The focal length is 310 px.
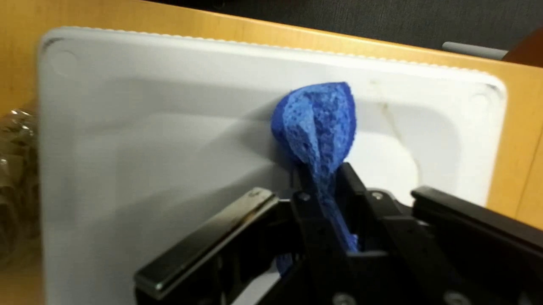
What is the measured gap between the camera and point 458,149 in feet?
0.611

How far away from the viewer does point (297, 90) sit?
0.501 ft

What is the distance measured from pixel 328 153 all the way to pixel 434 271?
0.078 metres

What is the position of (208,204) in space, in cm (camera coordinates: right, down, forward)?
(-3.8, 3.2, 18.9)

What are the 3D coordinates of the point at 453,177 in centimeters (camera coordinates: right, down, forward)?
(11.1, 1.5, 19.0)

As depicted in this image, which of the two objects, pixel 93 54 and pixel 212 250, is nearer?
pixel 212 250

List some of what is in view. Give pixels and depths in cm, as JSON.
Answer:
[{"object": "blue sponge", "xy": [318, 123], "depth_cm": 14.9}]

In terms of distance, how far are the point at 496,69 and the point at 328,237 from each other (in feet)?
1.159

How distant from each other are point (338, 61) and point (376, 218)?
100mm

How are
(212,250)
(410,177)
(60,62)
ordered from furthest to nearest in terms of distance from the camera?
(410,177)
(60,62)
(212,250)

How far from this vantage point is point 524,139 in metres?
0.350

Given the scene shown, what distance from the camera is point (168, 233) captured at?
192 mm

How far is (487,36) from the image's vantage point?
3.552 ft

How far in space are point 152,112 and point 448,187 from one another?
0.597 ft

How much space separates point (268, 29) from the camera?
319mm

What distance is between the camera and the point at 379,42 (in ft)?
1.079

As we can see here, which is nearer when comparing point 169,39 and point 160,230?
point 169,39

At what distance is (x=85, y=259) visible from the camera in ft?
0.627
